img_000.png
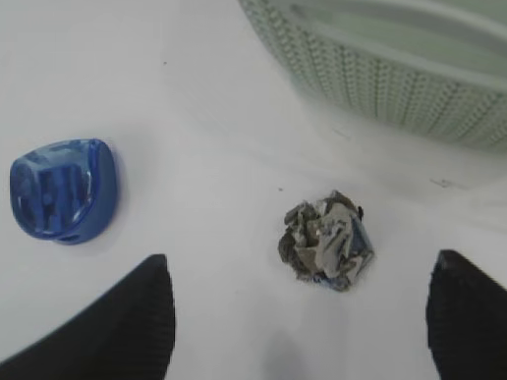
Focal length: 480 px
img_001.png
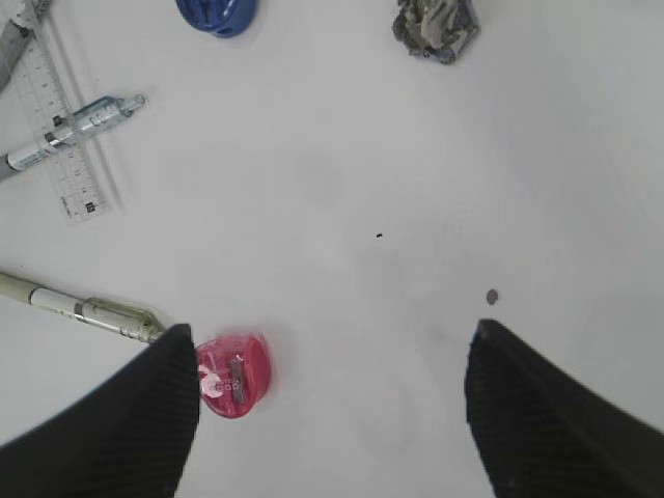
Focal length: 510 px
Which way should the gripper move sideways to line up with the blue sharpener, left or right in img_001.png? Left.
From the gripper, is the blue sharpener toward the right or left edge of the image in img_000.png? Left.
